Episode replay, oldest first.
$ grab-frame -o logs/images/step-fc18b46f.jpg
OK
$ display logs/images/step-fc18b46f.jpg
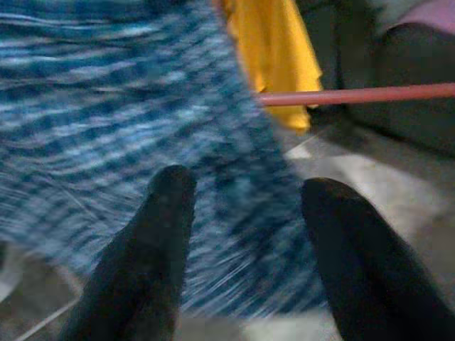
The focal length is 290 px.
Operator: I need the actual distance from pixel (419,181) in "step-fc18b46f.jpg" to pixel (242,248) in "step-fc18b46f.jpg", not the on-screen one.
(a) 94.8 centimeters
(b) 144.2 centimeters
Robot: a
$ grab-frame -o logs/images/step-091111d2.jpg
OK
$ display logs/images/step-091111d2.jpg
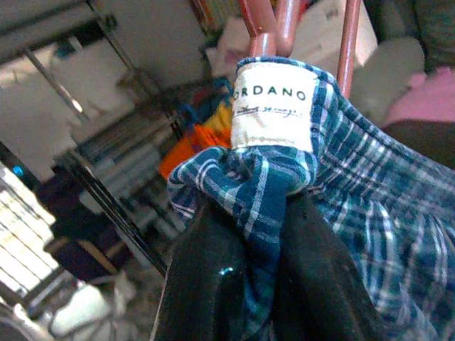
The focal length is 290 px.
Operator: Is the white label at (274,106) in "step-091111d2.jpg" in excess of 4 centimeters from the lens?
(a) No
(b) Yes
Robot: b
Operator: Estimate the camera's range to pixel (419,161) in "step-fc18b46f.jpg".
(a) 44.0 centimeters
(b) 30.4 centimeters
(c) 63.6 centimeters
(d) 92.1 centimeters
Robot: d
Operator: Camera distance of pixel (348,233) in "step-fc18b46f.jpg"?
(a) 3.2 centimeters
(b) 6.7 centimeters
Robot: b
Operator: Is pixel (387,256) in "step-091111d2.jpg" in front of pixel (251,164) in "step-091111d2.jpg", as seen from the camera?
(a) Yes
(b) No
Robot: b
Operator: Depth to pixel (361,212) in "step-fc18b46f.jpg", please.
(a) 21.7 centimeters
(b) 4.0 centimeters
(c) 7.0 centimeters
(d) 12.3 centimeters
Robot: c
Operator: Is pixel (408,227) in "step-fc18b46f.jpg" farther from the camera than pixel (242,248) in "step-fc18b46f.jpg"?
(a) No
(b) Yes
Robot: b
